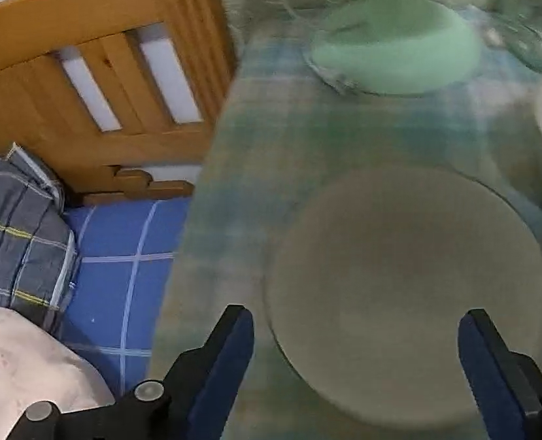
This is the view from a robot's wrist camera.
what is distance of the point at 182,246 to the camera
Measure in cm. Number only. 28.3
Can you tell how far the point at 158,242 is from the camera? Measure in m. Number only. 0.661
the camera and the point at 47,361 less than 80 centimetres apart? Yes.
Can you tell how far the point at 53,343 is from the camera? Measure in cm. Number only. 49.3
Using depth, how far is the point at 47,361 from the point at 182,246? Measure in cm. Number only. 35.0
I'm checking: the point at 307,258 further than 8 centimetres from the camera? Yes.
